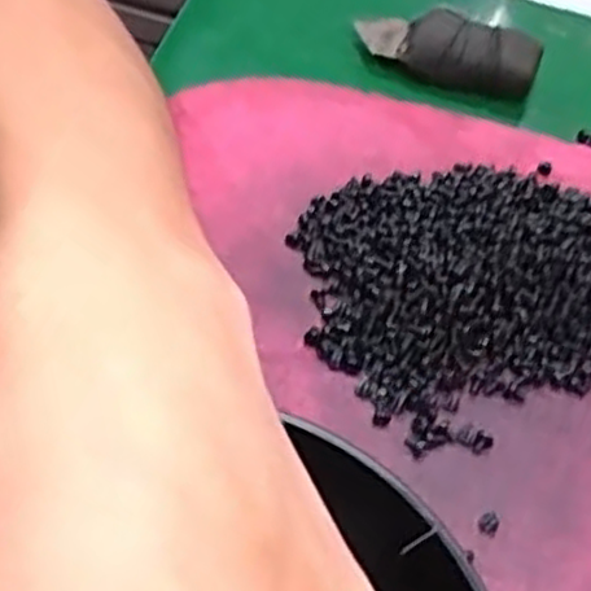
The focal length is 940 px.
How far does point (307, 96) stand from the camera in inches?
13.75

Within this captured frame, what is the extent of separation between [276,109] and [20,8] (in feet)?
0.300

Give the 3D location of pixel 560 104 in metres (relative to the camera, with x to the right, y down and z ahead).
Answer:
(0.113, -0.081, 0.397)

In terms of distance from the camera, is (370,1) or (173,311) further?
(370,1)

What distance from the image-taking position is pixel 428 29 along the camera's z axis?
0.371 metres

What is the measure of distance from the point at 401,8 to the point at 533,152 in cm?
8.8

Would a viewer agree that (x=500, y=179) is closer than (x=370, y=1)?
Yes

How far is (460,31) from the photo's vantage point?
14.37 inches

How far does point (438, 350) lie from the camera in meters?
0.275

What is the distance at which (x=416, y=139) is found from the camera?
1.115 feet

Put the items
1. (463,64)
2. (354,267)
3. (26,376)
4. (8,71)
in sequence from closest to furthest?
1. (26,376)
2. (8,71)
3. (354,267)
4. (463,64)

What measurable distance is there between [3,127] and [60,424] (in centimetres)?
10.7

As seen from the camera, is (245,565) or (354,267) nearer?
(245,565)

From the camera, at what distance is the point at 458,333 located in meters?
0.279

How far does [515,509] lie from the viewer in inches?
9.97

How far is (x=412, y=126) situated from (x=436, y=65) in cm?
4.3

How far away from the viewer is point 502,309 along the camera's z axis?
0.935 ft

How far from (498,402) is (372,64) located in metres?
0.163

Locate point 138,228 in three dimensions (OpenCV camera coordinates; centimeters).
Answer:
(-3.3, -1.4, 20.0)

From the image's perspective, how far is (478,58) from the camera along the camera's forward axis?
0.366 metres

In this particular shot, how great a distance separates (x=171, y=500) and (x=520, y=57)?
0.886ft

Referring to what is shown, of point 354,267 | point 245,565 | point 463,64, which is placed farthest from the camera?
point 463,64

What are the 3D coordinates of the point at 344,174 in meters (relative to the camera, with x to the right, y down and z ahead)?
(0.017, -0.041, 0.322)
